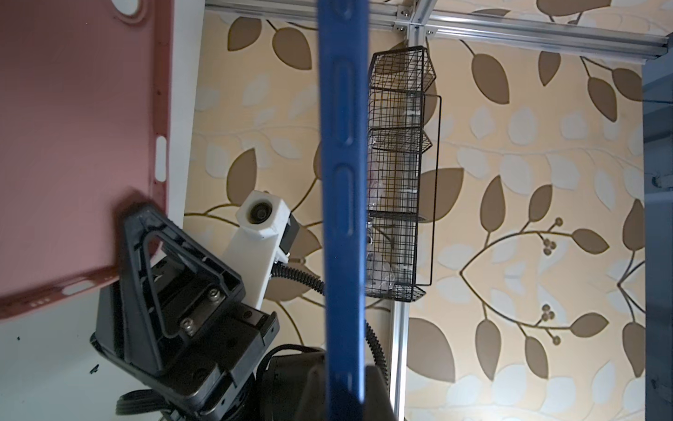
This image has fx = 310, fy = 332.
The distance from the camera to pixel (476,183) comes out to 63.3cm.
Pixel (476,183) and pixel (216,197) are 52.6cm apart.
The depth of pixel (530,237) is 63.1cm.
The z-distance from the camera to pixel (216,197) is 62.1cm.
